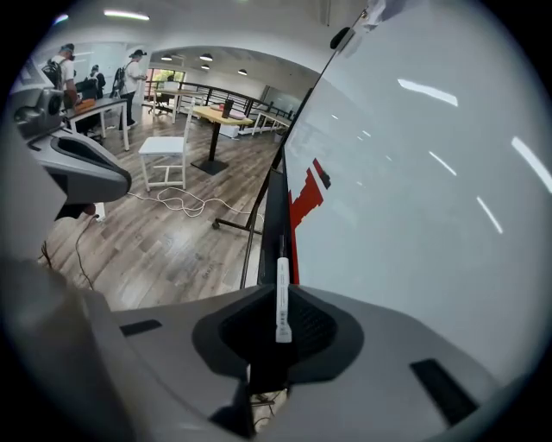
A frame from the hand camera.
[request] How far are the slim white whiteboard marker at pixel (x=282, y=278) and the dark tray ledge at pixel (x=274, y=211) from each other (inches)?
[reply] That's roughly 6.4 inches.
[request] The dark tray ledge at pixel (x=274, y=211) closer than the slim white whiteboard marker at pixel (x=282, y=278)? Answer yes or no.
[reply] no
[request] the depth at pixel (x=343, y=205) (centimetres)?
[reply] Looks like 12.7 centimetres.
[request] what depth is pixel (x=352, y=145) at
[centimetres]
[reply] The camera is 13.4 centimetres from pixel (x=352, y=145).
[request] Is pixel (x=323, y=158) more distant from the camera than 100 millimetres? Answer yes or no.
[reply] yes
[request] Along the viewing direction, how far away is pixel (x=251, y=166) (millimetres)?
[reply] 2126 millimetres, roughly.
